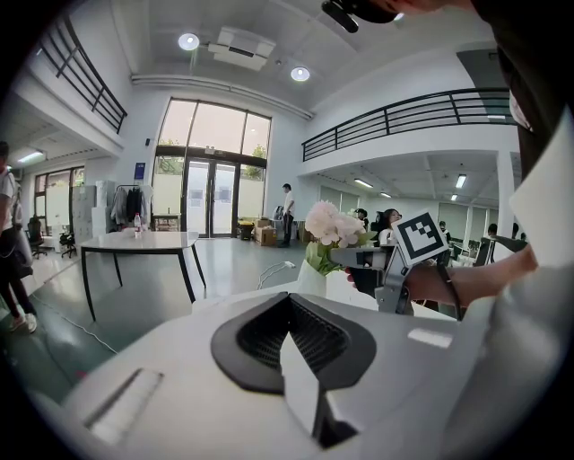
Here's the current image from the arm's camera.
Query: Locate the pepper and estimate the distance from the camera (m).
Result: no pepper visible
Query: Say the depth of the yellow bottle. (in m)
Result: not in the image
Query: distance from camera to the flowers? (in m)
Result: approx. 0.22 meters
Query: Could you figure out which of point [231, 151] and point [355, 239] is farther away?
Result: point [231, 151]
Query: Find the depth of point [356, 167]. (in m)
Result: approx. 3.82 meters
